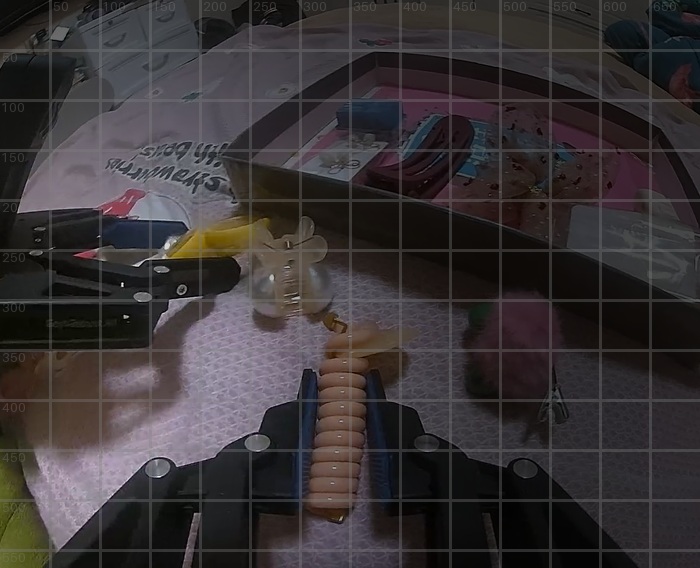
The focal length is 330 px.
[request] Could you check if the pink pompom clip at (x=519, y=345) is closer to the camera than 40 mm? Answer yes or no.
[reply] No.
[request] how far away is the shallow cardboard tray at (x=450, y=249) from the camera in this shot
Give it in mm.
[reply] 139
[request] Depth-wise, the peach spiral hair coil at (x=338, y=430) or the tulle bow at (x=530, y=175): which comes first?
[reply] peach spiral hair coil
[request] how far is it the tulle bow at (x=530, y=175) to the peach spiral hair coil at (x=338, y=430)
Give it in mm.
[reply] 147
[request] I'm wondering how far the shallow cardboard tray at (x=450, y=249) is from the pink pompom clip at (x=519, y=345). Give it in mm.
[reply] 56
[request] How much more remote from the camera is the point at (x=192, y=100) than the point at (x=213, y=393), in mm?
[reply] 216
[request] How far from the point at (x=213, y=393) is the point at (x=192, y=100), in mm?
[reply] 386
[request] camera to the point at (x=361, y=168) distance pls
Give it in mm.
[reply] 182
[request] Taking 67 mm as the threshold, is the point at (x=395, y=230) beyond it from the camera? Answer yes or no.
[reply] Yes.
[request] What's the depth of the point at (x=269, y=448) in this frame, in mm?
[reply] 73
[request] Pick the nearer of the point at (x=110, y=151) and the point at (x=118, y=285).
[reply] point at (x=118, y=285)
